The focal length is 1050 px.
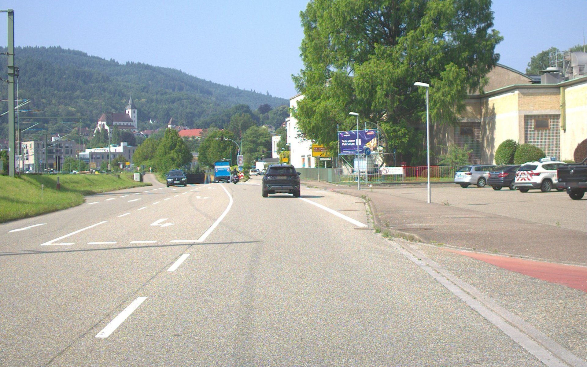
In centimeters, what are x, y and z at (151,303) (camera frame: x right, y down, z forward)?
(-158, 138, 1179)

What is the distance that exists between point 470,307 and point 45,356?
5036 mm

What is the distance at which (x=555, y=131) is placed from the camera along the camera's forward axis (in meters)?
75.8

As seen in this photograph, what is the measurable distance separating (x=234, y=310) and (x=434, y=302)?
2.39 meters

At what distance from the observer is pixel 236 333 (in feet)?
31.8

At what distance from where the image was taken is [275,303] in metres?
11.8

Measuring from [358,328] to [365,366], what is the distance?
198 centimetres

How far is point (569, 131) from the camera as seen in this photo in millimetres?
75816

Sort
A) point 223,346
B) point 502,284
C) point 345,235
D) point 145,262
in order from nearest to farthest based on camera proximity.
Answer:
1. point 223,346
2. point 502,284
3. point 145,262
4. point 345,235

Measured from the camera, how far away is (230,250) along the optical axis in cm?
1908

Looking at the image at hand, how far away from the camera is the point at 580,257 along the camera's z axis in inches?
659

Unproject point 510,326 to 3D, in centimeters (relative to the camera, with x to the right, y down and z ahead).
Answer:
(215, 143, 1026)

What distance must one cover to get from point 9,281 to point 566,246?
9692 millimetres

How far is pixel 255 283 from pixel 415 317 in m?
3.50

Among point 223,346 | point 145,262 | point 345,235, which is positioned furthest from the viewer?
point 345,235

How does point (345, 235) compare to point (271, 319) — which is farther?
point (345, 235)

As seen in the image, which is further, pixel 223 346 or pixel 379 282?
pixel 379 282

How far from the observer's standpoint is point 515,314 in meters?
10.9

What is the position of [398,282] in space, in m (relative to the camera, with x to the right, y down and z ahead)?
(1.42, 1.35, 13.89)

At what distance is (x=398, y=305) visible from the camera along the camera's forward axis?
1168 centimetres

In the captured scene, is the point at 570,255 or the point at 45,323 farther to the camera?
the point at 570,255

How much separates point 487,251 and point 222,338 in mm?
9808

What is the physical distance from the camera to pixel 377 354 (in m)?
8.64
